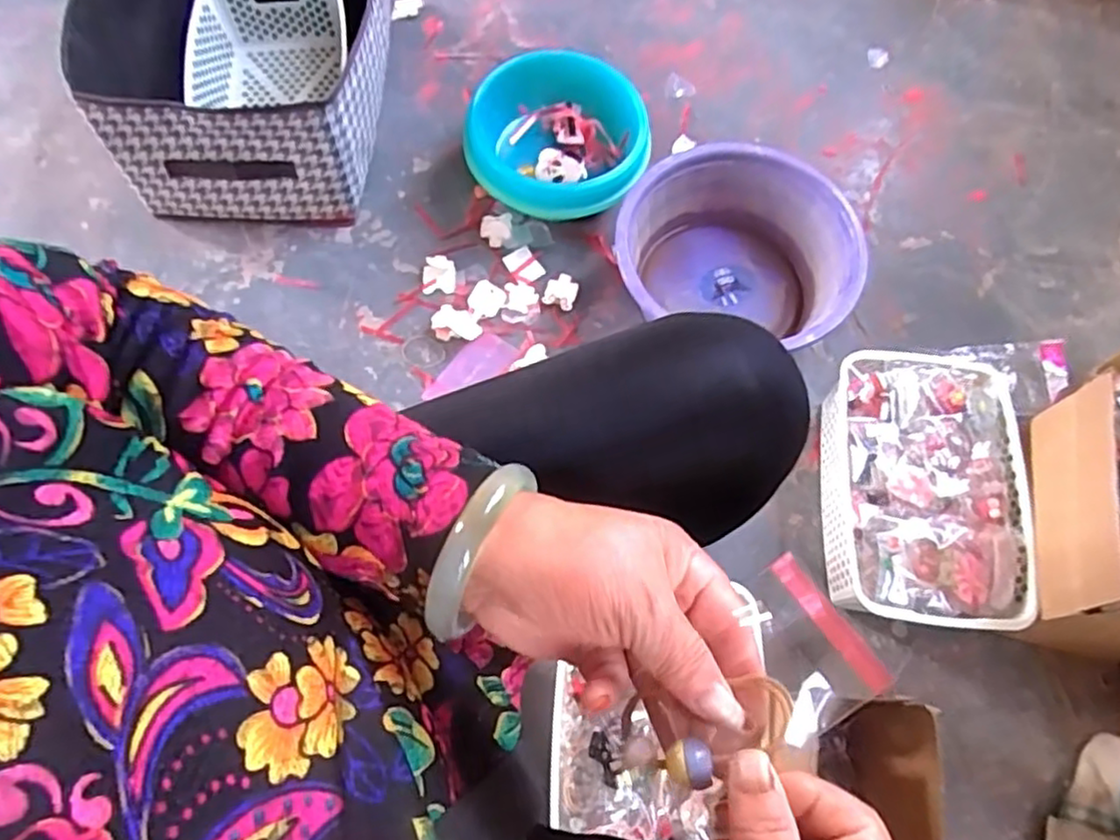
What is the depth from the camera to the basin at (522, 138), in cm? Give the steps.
Edge pixels: (462, 136), (651, 136)
Physical size across the view: about 25.0 cm
Apparent size = 651 - 462 = 189 px
Focal length: about 690 px
Distance from the camera = focal length * physical size / apparent size = 690 * 25.0 / 189 = 91.3 cm
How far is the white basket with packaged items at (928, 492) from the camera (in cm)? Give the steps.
Edge pixels: (928, 353), (928, 626)
Physical size across the view: about 30.7 cm
Apparent size = 626 - 353 = 273 px
Distance from the camera = focal length * physical size / apparent size = 690 * 30.7 / 273 = 77.6 cm
